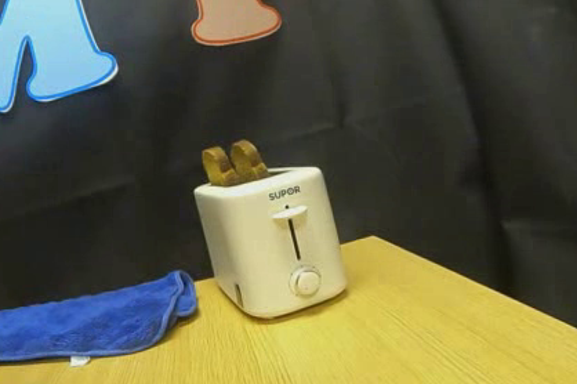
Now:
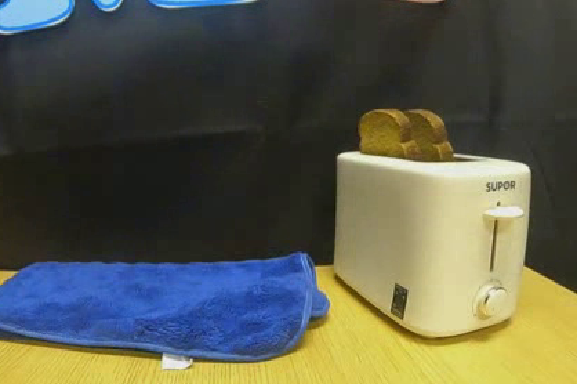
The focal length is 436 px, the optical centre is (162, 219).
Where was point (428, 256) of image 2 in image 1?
[243, 257]
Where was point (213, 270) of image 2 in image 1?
[114, 295]
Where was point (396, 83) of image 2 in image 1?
[245, 113]
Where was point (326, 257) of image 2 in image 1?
[206, 270]
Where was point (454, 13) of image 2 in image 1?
[288, 36]
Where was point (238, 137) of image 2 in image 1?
[120, 190]
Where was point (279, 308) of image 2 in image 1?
[148, 313]
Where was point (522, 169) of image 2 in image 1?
[311, 173]
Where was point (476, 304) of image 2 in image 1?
[293, 286]
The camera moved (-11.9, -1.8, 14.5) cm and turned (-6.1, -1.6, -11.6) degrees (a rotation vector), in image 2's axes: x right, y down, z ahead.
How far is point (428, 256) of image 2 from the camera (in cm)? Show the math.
Match in image 1: (243, 257)
Lens distortion: too large to triangulate
Depth ~ 29.3 cm
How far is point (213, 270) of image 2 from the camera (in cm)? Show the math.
Match in image 1: (114, 295)
Lens distortion: too large to triangulate
Depth ~ 45.2 cm
